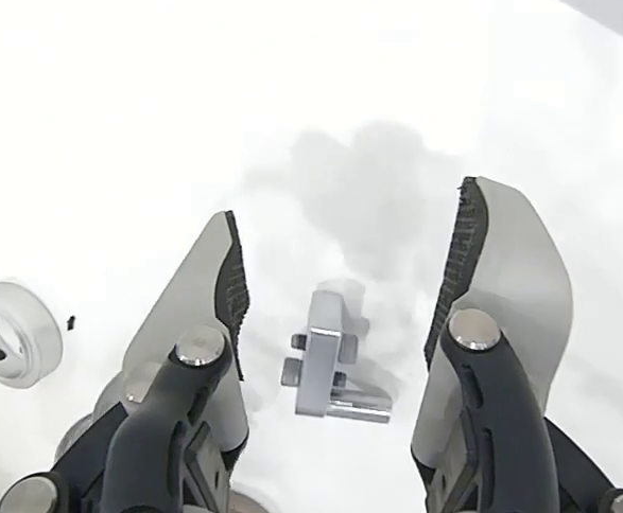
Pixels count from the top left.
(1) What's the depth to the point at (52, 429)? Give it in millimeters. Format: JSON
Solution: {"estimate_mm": 273}
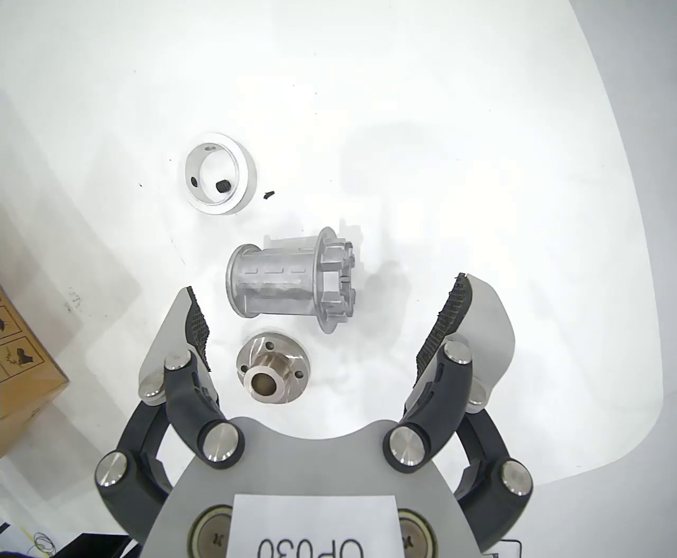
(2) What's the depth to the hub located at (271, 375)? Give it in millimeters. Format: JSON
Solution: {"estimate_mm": 170}
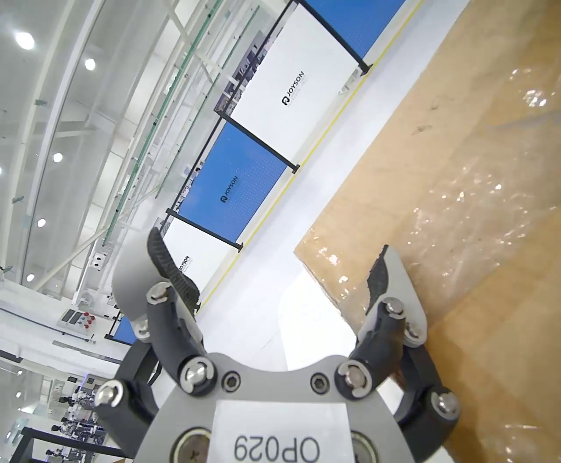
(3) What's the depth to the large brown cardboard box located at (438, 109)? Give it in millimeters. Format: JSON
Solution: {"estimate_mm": 151}
